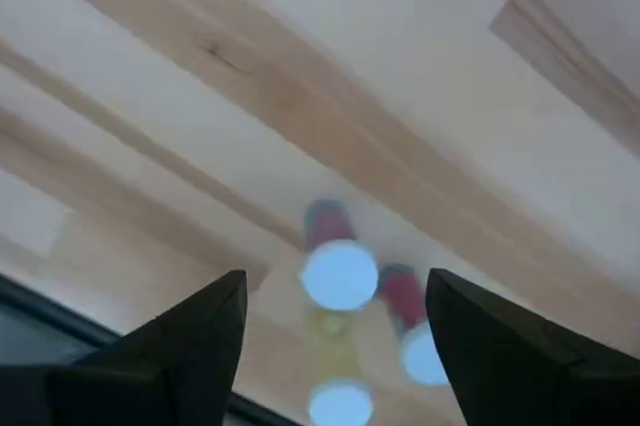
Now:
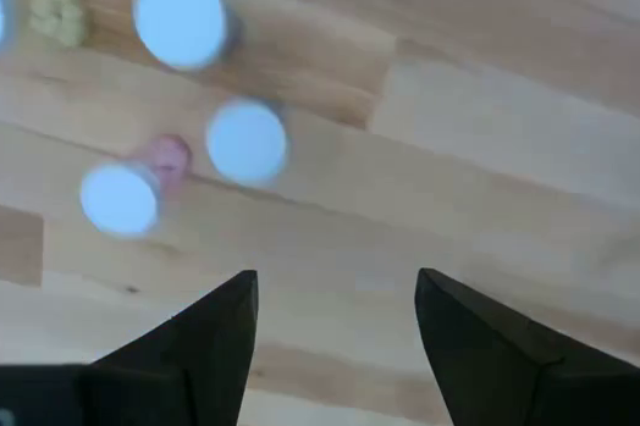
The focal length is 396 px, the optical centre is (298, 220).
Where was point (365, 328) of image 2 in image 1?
[373, 19]
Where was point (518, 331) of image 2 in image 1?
on the gripper
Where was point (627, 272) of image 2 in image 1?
out of view
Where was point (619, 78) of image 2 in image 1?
out of view
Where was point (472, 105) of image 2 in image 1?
out of view
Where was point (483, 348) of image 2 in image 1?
on the gripper
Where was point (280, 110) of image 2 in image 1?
out of view
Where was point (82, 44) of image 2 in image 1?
out of view
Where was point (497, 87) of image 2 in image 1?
out of view
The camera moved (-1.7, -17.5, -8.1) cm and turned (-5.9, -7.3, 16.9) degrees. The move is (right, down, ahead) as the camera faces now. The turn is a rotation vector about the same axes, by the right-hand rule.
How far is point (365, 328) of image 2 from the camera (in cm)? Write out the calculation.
In image 1: (373, 19)
Lens distortion: small
With the camera's turn undone = (373, 19) rotated by (5.9, 7.3, -16.9) degrees = (358, -63)
Disparity in y = -63 − 328 = -391 px
Pixels from centre = -63 − 220 = -283 px
Depth = (focal length × move down − pixels from centre × move ahead) / disparity = (396 × (-17.5) − (-283) × (-8.1)) / (-391) = (-6930 − 2292.3) / (-391) = -9222.3 / (-391) = 23.6 cm
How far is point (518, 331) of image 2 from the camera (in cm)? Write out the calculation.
In image 1: it moves with the camera, so can't triangulate
Estimated depth ≈ 6.9 cm
